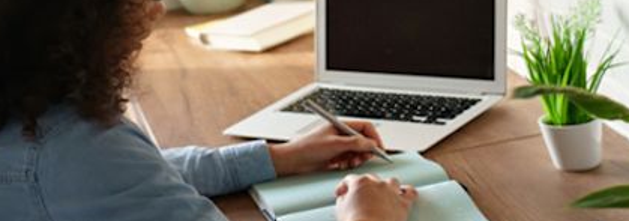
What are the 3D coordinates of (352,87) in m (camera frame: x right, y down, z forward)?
(0.06, -0.04, 2.07)

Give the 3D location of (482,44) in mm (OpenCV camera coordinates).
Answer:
(249, -98, 1956)

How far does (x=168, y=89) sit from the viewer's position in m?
2.21

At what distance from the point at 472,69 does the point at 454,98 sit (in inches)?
2.0

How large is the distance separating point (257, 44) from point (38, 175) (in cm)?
114

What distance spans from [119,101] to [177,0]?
4.89 feet

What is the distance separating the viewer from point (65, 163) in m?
1.26

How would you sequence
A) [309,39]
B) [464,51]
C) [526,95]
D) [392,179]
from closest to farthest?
1. [526,95]
2. [392,179]
3. [464,51]
4. [309,39]

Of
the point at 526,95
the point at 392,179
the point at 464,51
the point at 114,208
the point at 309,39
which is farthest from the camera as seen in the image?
the point at 309,39

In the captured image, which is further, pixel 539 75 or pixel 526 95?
pixel 539 75

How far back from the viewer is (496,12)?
1.93 meters

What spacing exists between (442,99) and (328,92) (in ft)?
0.65

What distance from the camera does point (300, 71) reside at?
88.2 inches

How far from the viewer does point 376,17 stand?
2061mm

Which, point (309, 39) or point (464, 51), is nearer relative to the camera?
point (464, 51)

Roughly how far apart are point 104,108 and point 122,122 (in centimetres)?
3

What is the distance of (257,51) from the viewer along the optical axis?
2.39 m

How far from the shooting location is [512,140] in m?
1.81

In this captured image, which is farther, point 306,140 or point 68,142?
point 306,140

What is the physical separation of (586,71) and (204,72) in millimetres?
743

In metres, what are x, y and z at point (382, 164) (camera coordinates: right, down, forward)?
(0.09, 0.07, 1.75)

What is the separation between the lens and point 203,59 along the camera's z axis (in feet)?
7.80

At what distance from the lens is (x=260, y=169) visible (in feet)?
5.66
